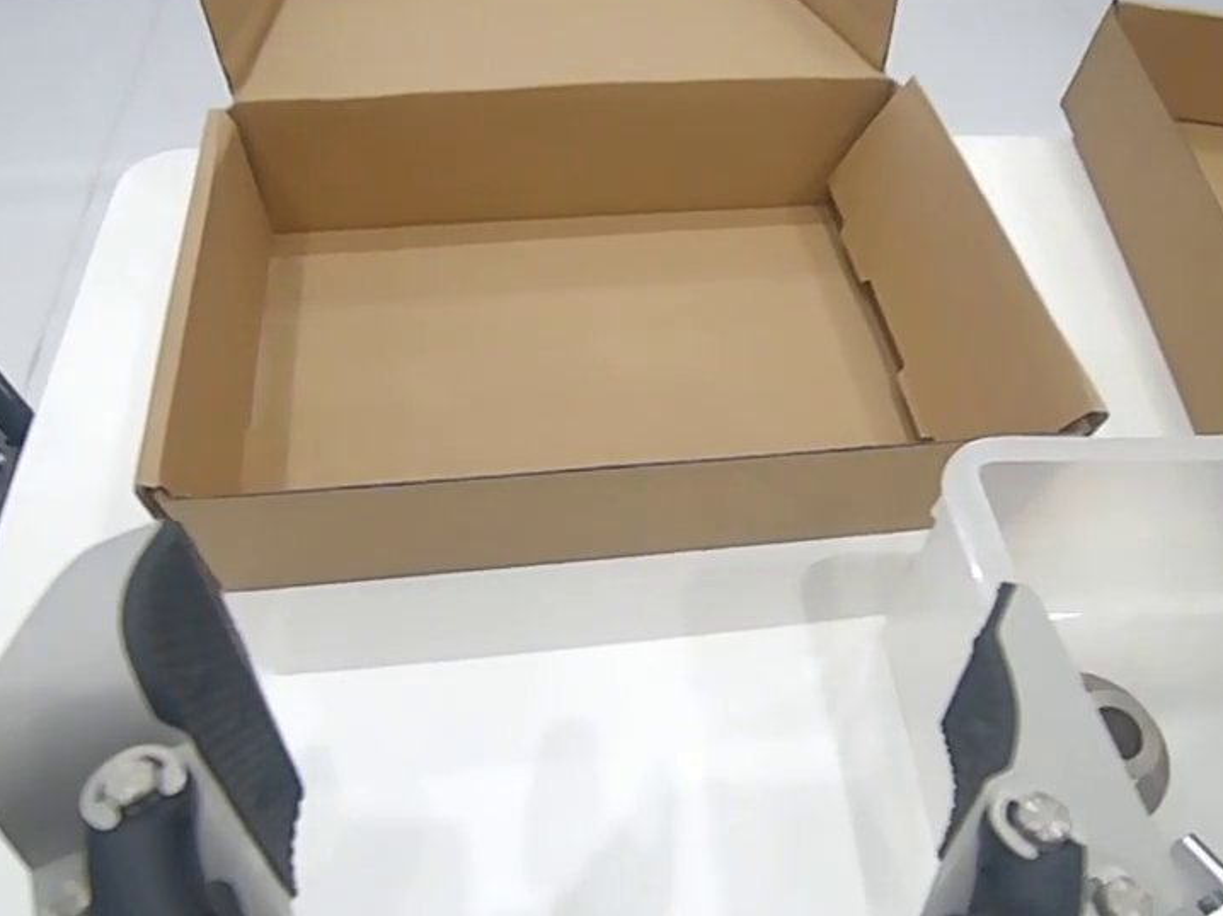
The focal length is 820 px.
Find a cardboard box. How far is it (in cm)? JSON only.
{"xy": [750, 339], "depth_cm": 38.0}
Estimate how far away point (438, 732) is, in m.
0.29
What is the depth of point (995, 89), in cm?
140.2
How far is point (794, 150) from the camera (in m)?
0.40
